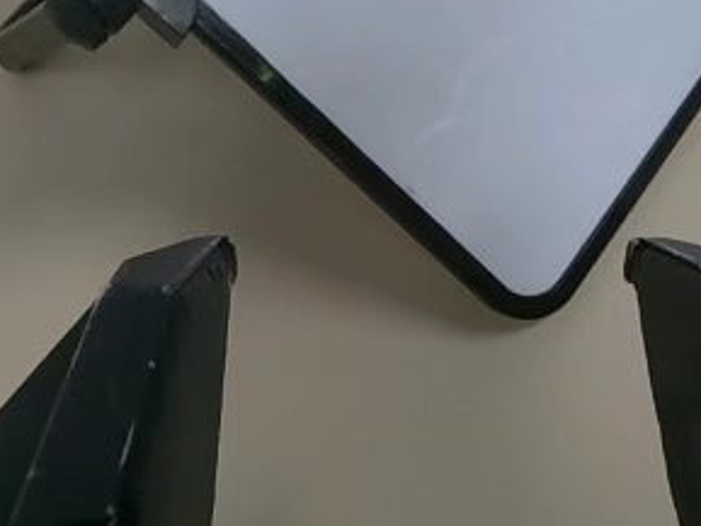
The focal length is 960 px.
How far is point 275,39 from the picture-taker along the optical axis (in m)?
0.171

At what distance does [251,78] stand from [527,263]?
0.214ft

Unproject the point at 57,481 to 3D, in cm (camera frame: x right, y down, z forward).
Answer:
(-1.9, 1.4, 6.5)

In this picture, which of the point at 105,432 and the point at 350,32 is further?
the point at 350,32

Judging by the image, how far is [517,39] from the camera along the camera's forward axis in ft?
0.622

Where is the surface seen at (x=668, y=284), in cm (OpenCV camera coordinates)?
(3.2, 0.2, 9.7)

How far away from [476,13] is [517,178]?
0.111ft

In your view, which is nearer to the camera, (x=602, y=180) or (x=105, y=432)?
(x=105, y=432)

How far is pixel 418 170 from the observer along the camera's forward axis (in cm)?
18.2

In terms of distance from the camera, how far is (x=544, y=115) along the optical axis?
0.191 metres

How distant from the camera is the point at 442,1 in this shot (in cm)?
18.4

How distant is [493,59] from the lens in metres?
0.188

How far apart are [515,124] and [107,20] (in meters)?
0.081

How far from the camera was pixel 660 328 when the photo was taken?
9.9 cm

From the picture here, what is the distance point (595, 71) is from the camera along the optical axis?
195mm

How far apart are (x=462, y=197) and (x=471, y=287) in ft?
0.057

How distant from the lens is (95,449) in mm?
66

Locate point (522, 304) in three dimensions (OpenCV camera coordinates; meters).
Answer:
(0.034, 0.008, 0.189)

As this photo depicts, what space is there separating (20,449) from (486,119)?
0.136 m

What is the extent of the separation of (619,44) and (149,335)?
0.499 feet
